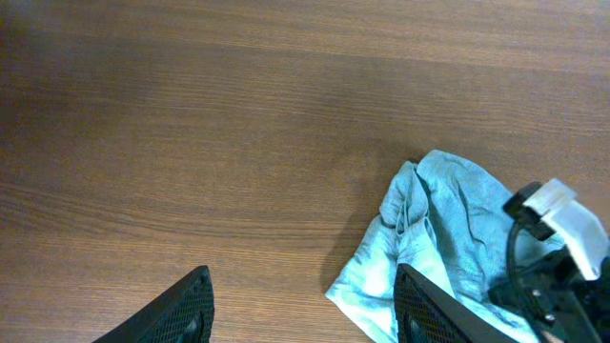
need to line the fingers up with the shirt at [448, 219], which way, left or right?
Answer:
right
From where this photo was taken, how far away is the shirt at [448, 219] (centimeters)?
Answer:
36.8
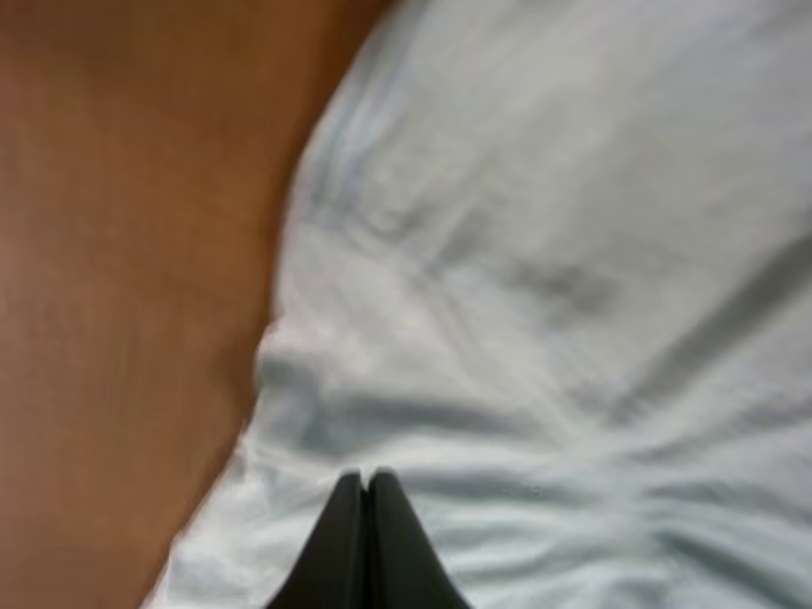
need to line the fingers up with the T-shirt at [594, 254], which way, left or right?
Answer:
right
From where this photo was taken, how far away is the T-shirt at [594, 254] (centimeters)?
Answer:
17.6
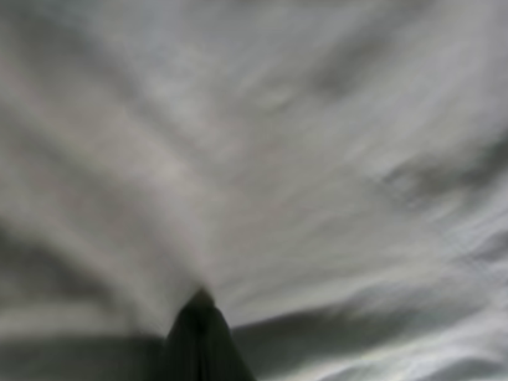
From where this photo was taken, how far away is the cloth at [176, 124] (centimeters)?
Answer:
7.2
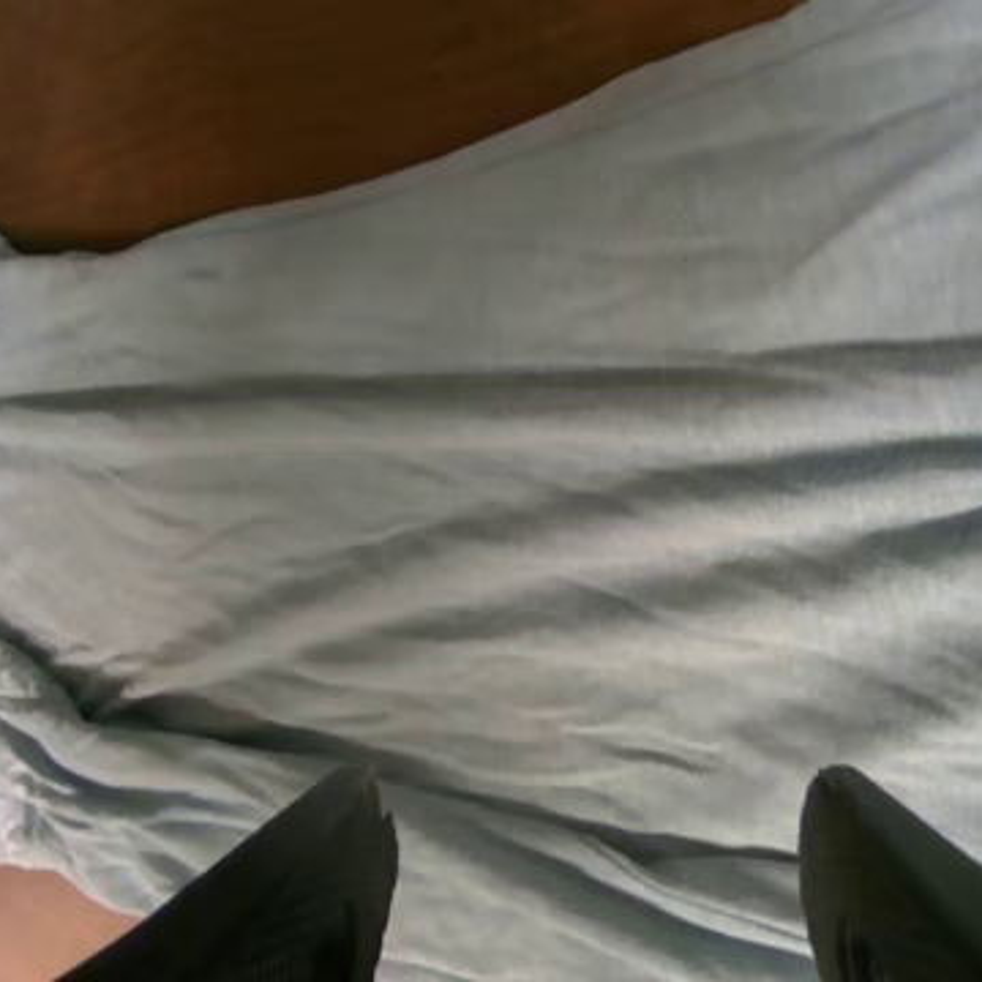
From where this photo was taken, how far away is the shirt at [628, 467] (centimeters)?
Answer:
21.9
